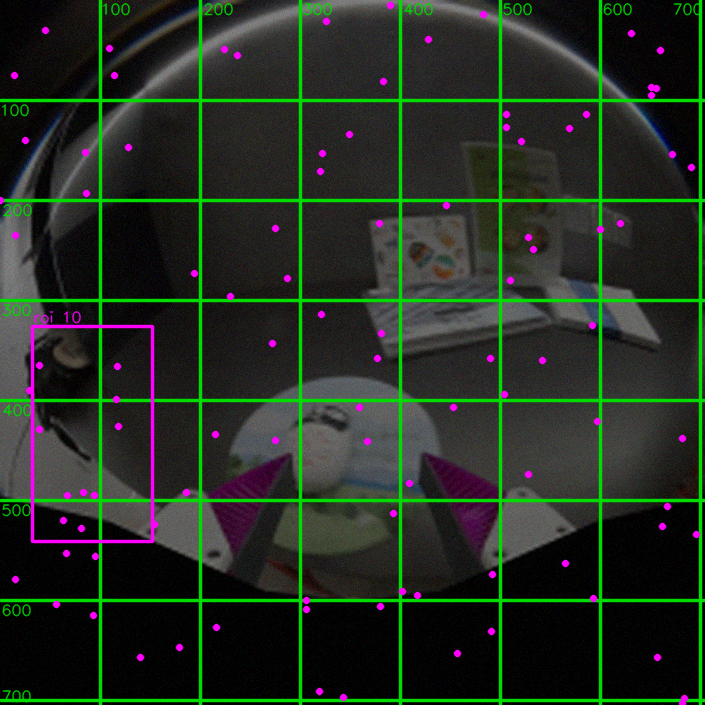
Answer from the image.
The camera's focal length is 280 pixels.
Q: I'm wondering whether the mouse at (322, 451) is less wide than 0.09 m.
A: yes
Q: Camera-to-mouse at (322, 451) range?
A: Relative to the camera, the mouse at (322, 451) sits at a depth of 0.224 m.
